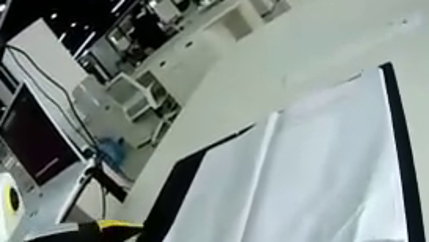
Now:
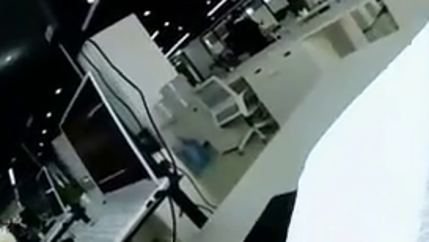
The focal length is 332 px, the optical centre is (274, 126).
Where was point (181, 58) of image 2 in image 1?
[88, 58]
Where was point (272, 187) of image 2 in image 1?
[175, 156]
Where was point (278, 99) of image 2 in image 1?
[181, 87]
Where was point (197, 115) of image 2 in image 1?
[109, 113]
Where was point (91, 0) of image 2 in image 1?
[2, 9]
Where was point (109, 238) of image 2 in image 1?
[52, 214]
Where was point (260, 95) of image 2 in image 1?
[166, 86]
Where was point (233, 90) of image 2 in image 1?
[141, 84]
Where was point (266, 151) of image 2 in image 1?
[170, 129]
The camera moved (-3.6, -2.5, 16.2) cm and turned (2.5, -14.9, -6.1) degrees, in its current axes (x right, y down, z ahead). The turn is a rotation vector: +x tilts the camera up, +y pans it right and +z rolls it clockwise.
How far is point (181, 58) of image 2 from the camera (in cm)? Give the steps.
Same point in image 1: (88, 58)
Lens distortion: too large to triangulate
Depth ~ 526.1 cm
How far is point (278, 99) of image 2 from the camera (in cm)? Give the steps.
Same point in image 1: (181, 87)
Lens distortion: small
Corrected for the turn = (181, 87) rotated by (-2.5, 14.9, 6.1) degrees = (273, 98)
Disparity in x = 273 - 278 = -5 px, too small to triangulate
Depth ~ 299.6 cm
